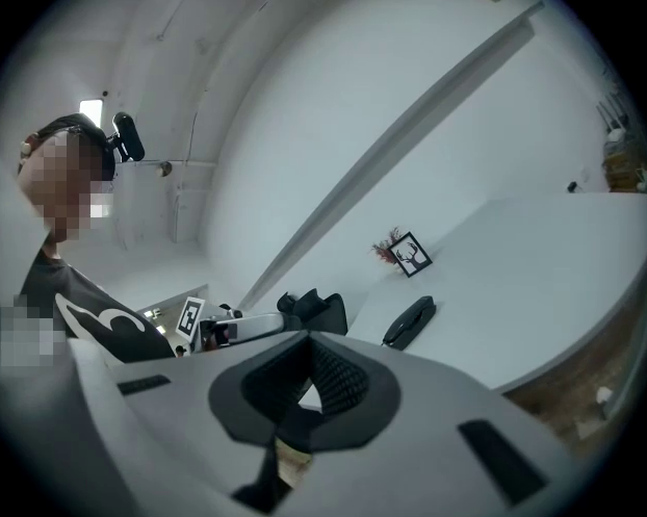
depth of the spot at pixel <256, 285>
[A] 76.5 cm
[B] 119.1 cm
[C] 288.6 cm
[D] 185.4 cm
D

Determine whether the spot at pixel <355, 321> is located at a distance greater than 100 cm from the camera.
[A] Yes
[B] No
B

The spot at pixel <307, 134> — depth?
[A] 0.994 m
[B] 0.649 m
A

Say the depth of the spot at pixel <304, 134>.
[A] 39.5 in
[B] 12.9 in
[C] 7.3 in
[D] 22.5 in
A

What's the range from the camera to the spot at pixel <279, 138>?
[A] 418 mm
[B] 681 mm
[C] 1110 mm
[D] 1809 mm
C

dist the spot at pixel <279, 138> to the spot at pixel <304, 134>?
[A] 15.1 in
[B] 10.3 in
B

